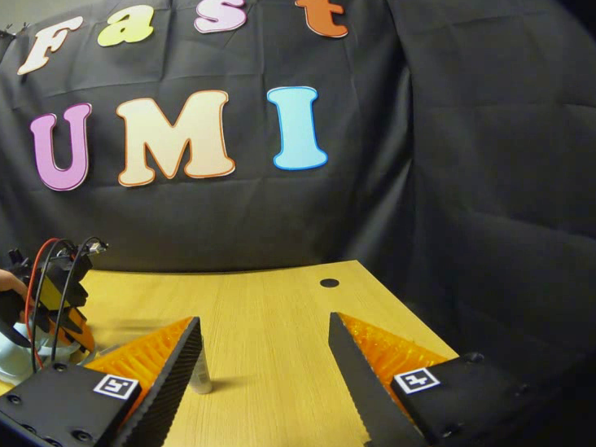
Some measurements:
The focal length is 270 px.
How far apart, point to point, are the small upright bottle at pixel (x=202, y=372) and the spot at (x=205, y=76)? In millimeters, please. 901 millimetres
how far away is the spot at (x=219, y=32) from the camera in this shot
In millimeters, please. 661 millimetres
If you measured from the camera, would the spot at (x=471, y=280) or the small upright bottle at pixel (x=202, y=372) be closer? the small upright bottle at pixel (x=202, y=372)
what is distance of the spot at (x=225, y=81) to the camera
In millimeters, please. 707 millimetres
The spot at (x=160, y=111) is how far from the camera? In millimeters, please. 664 millimetres
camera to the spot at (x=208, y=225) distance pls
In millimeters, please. 772 millimetres
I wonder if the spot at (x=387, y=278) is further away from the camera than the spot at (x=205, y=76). yes
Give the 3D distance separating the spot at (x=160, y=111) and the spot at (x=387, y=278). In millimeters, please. 1080 millimetres
